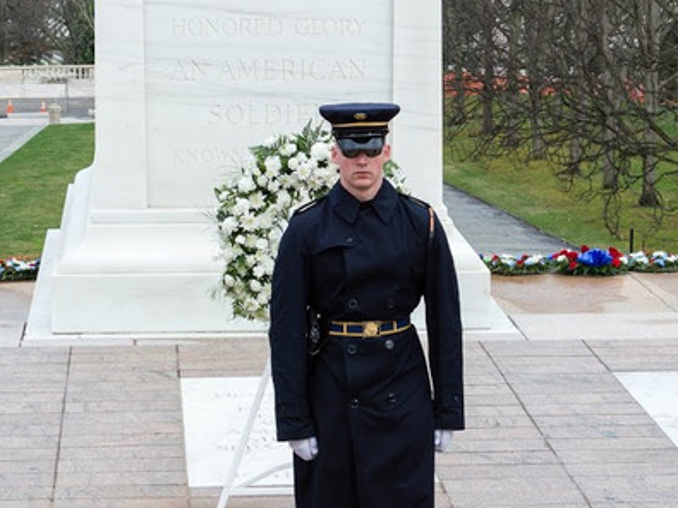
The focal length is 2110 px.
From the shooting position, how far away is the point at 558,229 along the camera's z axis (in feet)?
89.5

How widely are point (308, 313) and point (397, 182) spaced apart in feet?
5.33

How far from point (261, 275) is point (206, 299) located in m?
3.13

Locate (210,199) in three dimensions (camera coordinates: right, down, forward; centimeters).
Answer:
(-67, -28, 1106)

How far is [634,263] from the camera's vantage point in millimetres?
12671

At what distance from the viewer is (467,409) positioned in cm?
902

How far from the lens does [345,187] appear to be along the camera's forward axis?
18.1 ft

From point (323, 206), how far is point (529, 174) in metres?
29.3

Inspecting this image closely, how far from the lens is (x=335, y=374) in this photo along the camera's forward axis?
218 inches

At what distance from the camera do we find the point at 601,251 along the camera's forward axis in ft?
42.1

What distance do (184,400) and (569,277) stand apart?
3966 millimetres

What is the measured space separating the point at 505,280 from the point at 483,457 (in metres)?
4.22

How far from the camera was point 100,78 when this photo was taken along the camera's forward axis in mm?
10765

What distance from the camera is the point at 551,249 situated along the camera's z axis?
25.1 metres

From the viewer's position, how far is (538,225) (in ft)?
91.5

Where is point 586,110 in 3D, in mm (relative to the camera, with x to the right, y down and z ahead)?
(3249, -1882, 27798)

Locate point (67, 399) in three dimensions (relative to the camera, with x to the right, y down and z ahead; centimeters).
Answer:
(-118, 63, 918)
